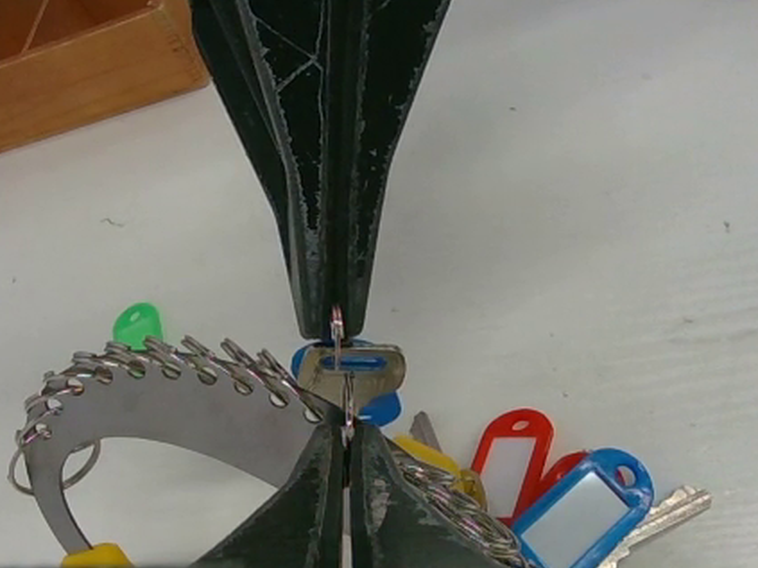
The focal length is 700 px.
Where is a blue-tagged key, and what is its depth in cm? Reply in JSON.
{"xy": [602, 500], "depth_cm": 18.5}
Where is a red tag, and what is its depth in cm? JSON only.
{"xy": [511, 464], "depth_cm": 21.3}
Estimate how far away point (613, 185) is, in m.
0.257
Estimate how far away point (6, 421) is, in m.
0.297
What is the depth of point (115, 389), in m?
0.151
